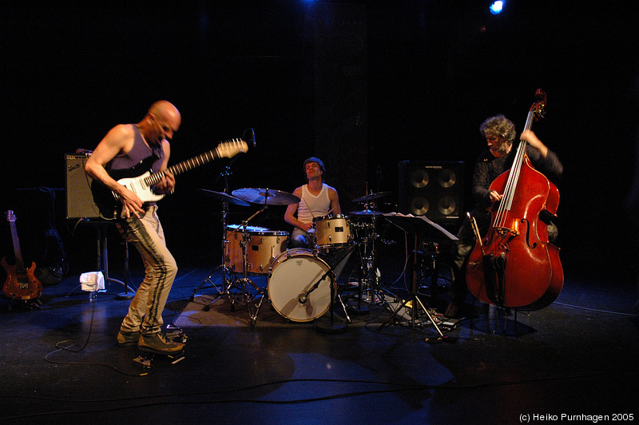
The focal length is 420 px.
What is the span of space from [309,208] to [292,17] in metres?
4.15

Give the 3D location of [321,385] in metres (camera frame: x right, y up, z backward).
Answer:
(0.01, -1.12, -2.71)

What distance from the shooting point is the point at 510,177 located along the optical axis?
11.3 ft

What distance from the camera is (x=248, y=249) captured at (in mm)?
4457

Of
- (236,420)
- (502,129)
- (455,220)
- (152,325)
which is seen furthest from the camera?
(455,220)

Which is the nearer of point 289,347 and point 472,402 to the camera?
point 472,402

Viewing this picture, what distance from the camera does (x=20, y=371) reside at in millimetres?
2920

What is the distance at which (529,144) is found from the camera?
11.4 feet

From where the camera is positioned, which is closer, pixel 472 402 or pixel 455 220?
pixel 472 402

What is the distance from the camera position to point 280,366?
3.04 m

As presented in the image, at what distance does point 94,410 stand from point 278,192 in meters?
2.56

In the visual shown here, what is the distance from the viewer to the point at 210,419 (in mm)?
2287

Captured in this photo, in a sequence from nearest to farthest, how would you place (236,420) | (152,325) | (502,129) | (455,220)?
(236,420) < (152,325) < (502,129) < (455,220)

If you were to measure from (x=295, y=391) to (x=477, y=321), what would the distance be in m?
2.28

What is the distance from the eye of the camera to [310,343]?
3562mm

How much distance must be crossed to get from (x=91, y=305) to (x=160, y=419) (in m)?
2.98

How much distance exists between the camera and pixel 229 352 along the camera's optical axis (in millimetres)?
3312

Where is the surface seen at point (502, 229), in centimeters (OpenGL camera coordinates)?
(146, -14, -335)

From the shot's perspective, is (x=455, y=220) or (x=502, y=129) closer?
(x=502, y=129)

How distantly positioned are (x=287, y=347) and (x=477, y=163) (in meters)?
2.58

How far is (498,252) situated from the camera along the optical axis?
11.1 feet

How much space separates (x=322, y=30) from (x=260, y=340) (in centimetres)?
559

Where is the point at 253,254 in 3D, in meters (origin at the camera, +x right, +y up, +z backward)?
(-0.69, -0.44, -4.42)
